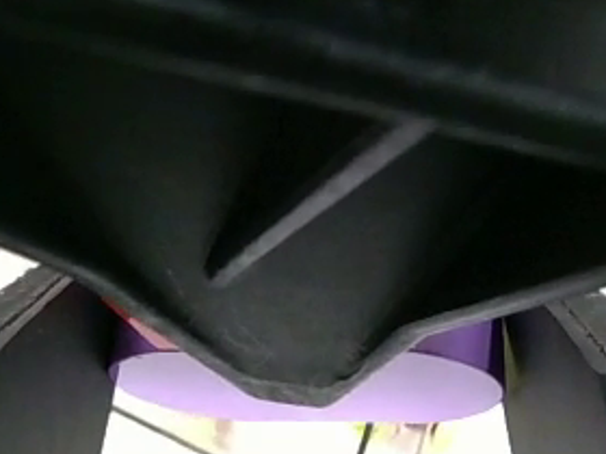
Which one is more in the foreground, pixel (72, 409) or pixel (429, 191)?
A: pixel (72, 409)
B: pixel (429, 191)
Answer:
B
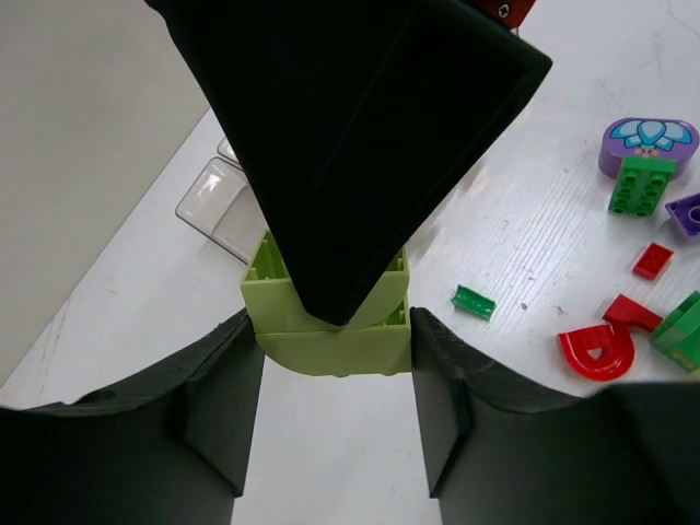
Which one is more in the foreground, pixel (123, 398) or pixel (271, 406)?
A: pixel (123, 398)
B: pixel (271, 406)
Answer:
A
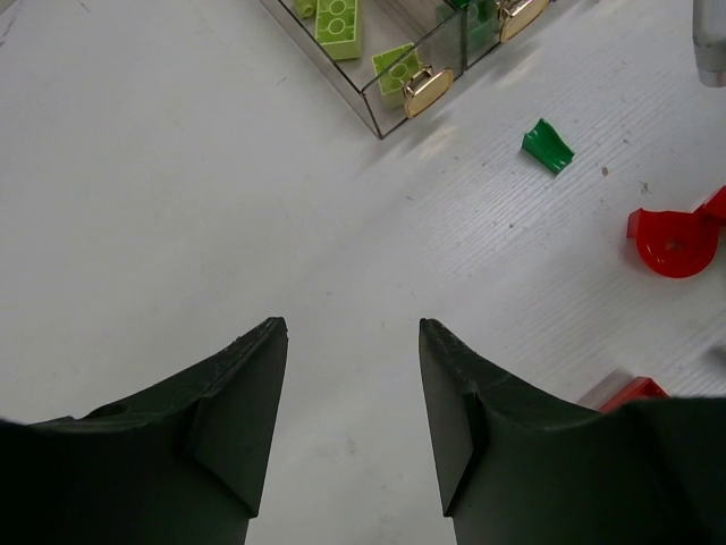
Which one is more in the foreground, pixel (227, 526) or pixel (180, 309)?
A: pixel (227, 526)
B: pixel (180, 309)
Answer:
A
